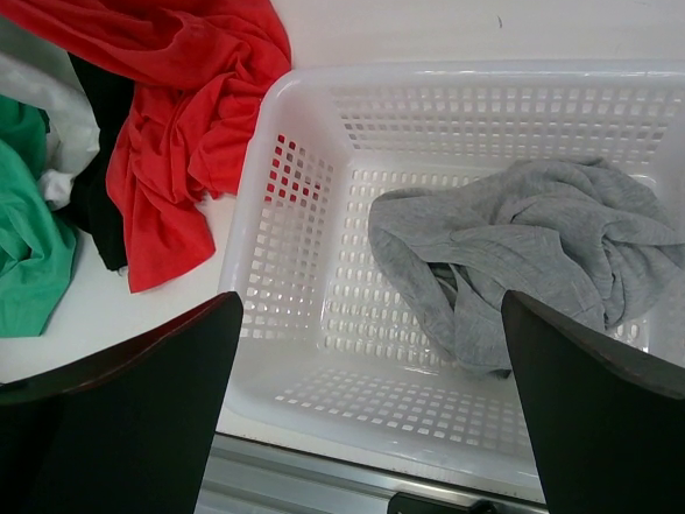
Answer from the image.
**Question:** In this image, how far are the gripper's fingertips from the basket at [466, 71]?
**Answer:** It's 0.230 metres.

